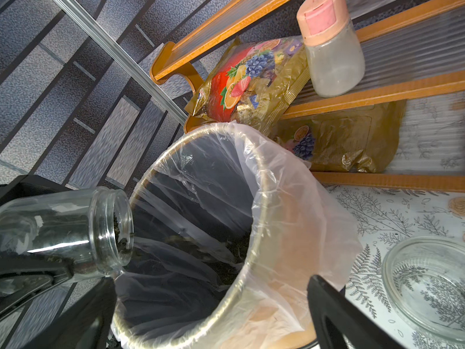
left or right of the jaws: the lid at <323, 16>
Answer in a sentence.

The lid at <323, 16> lies to the gripper's right.

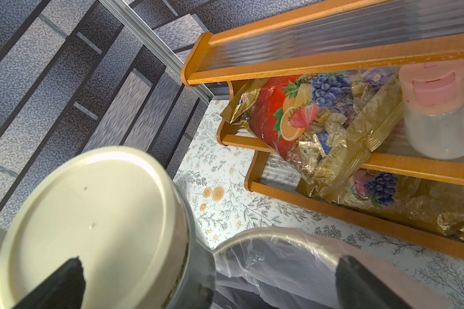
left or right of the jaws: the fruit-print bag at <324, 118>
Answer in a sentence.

The fruit-print bag at <324, 118> lies to the gripper's right.

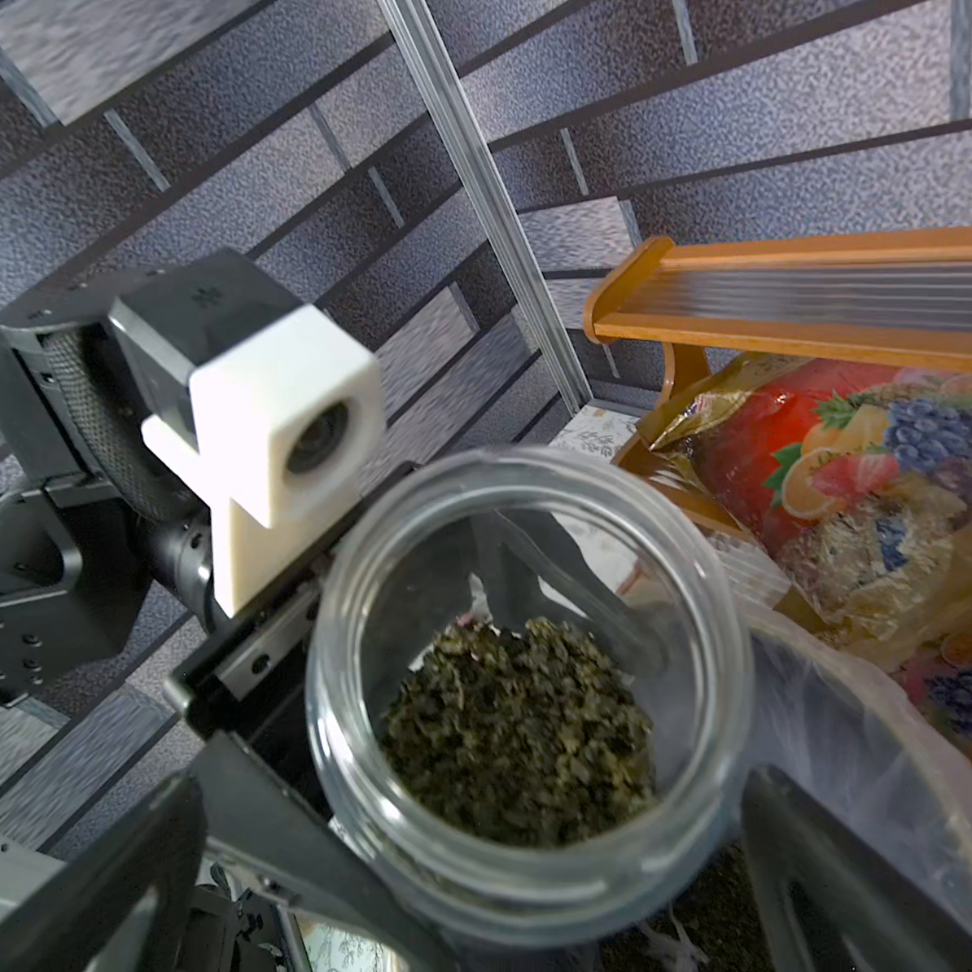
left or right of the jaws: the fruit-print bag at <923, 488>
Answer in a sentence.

The fruit-print bag at <923, 488> lies to the gripper's right.

